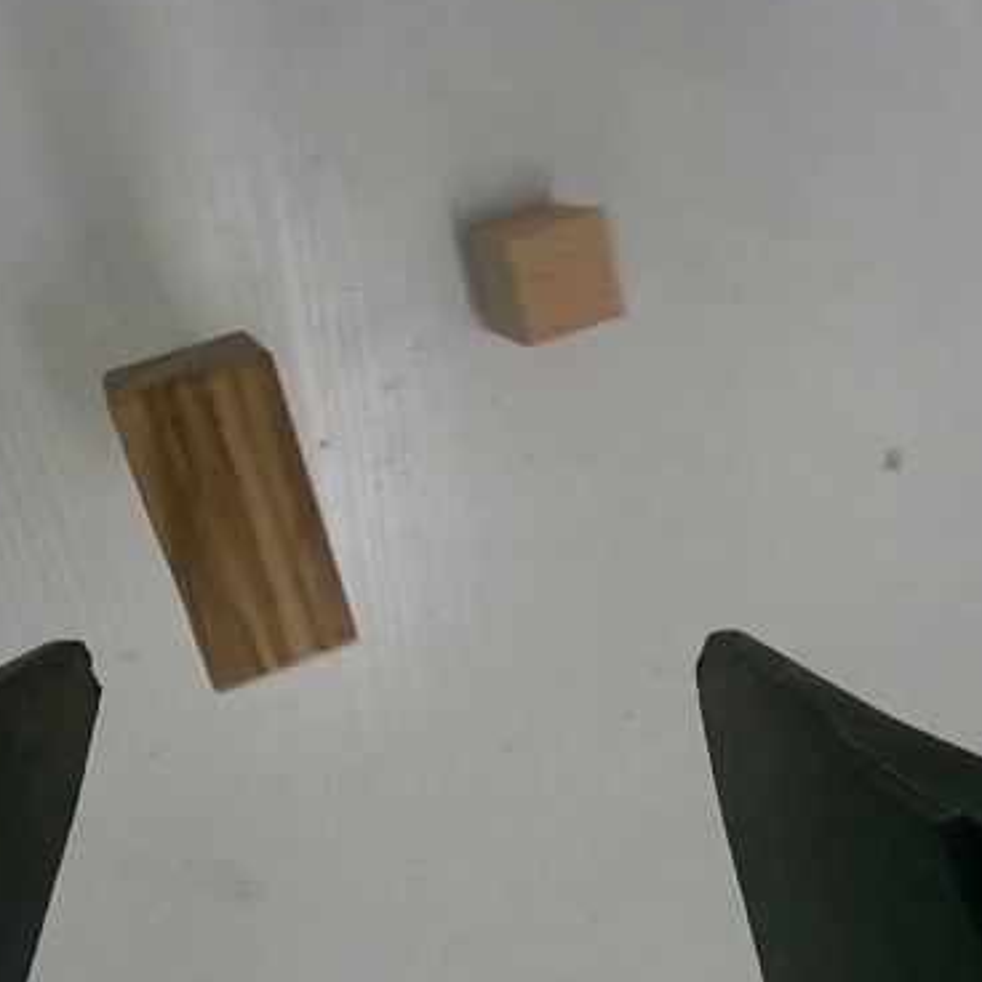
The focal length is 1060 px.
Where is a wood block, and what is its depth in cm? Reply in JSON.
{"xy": [198, 412], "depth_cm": 18.4}
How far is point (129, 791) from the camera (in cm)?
31.4
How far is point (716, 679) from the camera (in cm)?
14.3
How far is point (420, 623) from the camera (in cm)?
32.8
